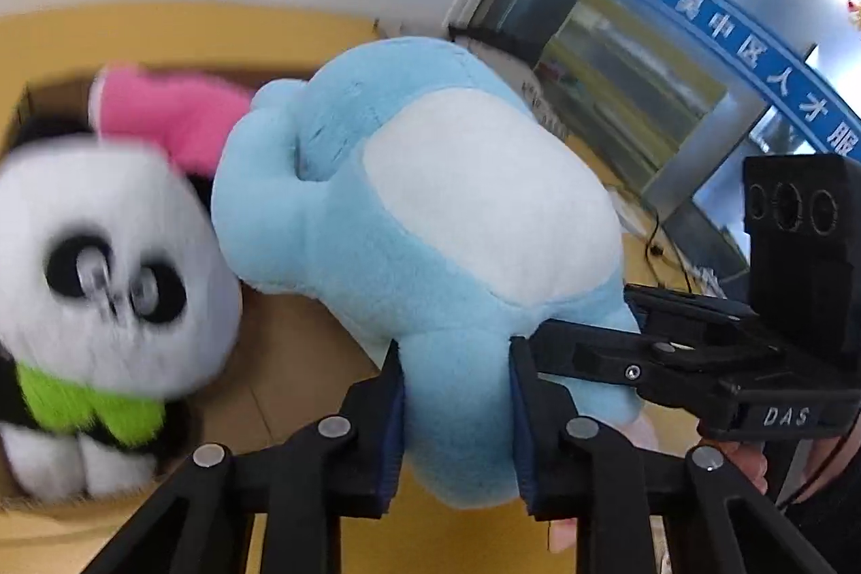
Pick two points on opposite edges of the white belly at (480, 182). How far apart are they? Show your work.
True size ≈ 8.1 cm
Edge pixels: (395, 115), (605, 281)
Apparent size = sqrt((605 - 395)^2 + (281 - 115)^2) = 268 px
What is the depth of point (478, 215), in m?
0.107
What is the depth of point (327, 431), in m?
0.076
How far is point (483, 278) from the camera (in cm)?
10.8
